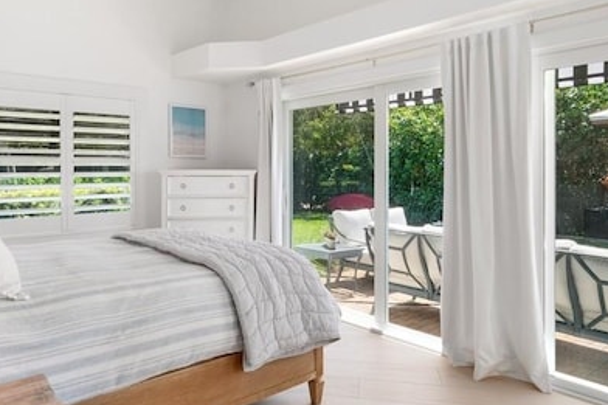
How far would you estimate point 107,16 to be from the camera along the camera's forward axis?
159 inches

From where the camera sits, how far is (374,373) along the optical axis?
3.00m

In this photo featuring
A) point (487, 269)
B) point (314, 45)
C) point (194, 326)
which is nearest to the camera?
point (194, 326)

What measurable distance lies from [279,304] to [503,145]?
1.60m

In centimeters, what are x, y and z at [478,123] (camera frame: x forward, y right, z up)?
(294, 104, 48)

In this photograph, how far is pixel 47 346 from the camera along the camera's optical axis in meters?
1.56

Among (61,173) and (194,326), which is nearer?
(194,326)

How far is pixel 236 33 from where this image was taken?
15.6 ft

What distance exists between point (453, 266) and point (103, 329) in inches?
86.8

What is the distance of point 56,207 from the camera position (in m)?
3.86

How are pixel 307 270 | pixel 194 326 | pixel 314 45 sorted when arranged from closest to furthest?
pixel 194 326 < pixel 307 270 < pixel 314 45

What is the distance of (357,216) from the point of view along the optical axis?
3981 mm

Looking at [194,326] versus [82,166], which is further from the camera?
[82,166]

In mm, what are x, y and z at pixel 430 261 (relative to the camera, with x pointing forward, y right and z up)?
(3513, 891, -412)

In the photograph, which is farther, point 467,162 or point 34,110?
point 34,110

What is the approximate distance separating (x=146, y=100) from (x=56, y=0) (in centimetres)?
106

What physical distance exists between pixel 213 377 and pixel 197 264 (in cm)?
50

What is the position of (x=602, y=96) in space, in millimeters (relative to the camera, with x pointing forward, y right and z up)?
(2701, 1622, 580)

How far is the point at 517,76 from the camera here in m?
2.75

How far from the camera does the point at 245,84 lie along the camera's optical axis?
4.70m

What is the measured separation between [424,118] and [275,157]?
1.44 meters

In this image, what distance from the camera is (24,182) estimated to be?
3685mm

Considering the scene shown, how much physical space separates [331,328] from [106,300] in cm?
110
